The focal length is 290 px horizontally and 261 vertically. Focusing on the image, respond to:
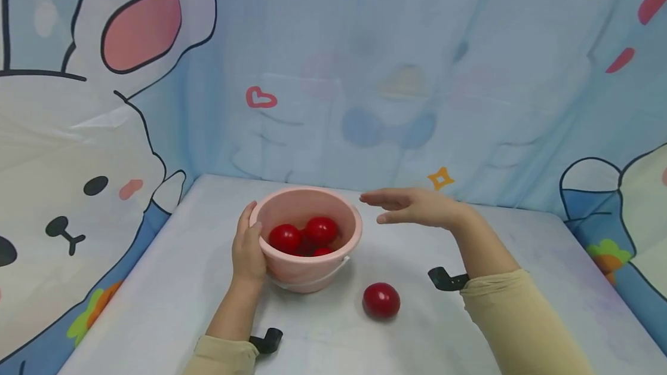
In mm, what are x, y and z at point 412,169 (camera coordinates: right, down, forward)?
(205, -52, 777)

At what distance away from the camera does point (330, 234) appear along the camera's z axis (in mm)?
573

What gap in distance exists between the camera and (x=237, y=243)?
18.24 inches

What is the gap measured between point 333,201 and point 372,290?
20.8 centimetres

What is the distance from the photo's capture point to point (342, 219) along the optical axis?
0.62m

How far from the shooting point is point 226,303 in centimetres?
43.1

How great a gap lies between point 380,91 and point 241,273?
1.522 feet

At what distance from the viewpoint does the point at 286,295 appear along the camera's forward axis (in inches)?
22.00

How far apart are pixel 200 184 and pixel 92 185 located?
344 mm

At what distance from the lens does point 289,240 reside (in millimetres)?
584

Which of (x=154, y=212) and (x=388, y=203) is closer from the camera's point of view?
(x=388, y=203)

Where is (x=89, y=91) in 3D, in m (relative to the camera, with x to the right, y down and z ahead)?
(-0.329, -0.144, 0.381)

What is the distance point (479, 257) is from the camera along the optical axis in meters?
0.42

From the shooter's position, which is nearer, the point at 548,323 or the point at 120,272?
the point at 548,323

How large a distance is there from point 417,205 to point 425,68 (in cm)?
30.7

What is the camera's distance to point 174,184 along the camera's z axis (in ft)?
2.22

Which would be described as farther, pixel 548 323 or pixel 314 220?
pixel 314 220

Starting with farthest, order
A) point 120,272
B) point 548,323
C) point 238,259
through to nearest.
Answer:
point 120,272
point 238,259
point 548,323

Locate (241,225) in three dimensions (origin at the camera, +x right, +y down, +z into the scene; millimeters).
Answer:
(-154, 72, 485)

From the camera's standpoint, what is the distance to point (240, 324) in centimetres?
42.4

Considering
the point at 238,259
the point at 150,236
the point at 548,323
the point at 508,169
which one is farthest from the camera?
the point at 508,169

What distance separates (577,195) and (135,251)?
3.538ft

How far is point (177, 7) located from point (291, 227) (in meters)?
0.48
